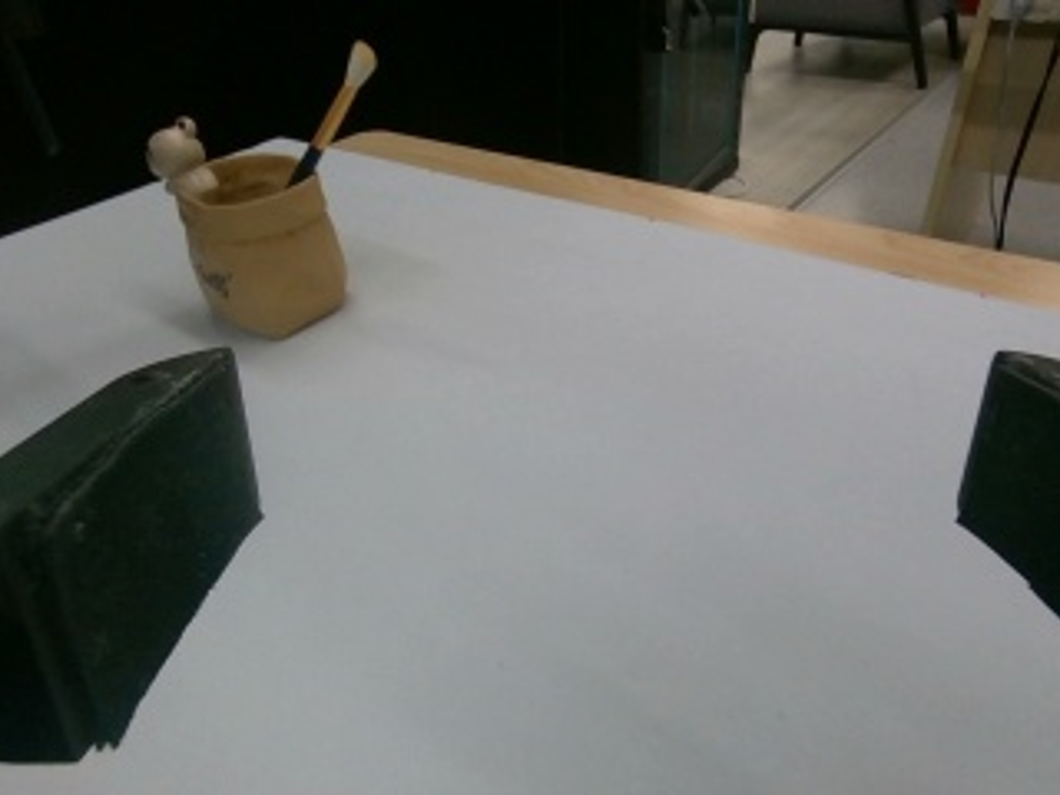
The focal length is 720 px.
Would someone who claims the tan bear pot seen at (260, 230) lies right of the image centre be mistaken? Format: JSON
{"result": "yes"}

If someone blew on the tan bear pot seen at (260, 230) from the side facing the middle of the photo, which way would it drift in the image, right or left? Format: JSON
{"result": "left"}

